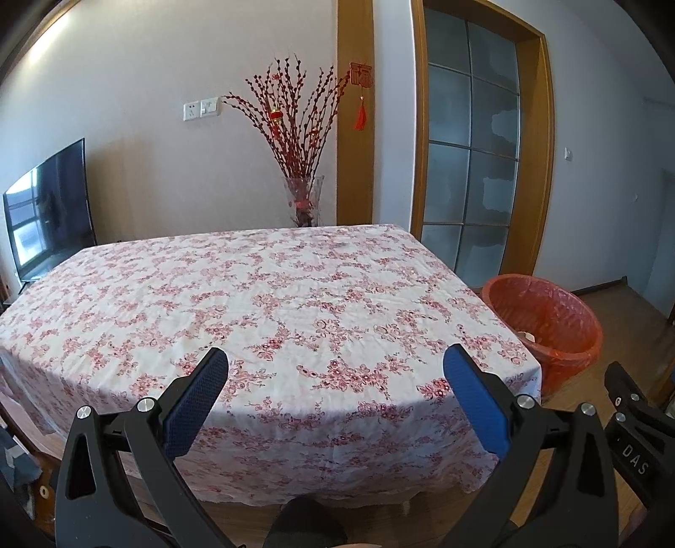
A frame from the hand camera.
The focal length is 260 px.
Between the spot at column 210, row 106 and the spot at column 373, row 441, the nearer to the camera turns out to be the spot at column 373, row 441.
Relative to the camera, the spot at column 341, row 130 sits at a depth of 96.5 centimeters.
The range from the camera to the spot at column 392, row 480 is 32.8 centimeters.
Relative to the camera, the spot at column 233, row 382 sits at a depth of 23.7 centimeters.
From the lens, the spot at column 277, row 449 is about 23.7 centimeters away.
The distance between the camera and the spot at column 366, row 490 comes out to 34.3 centimeters.
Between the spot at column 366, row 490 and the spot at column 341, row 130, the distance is 116.1 centimeters.
